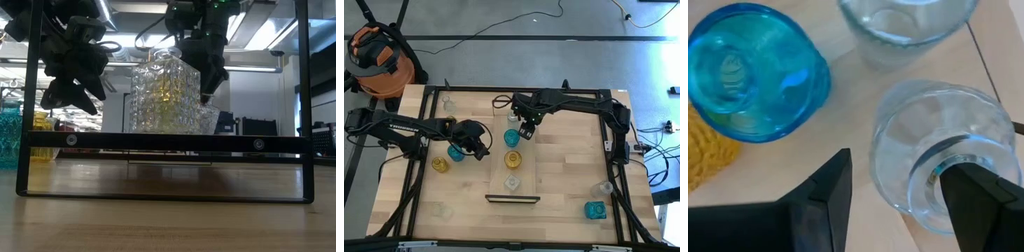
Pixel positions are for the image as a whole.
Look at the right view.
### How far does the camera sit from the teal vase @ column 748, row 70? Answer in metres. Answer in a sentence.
In camera coordinates, the teal vase @ column 748, row 70 has a depth of 0.099 metres.

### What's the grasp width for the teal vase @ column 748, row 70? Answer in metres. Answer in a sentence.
The teal vase @ column 748, row 70 measures 0.064 metres across.

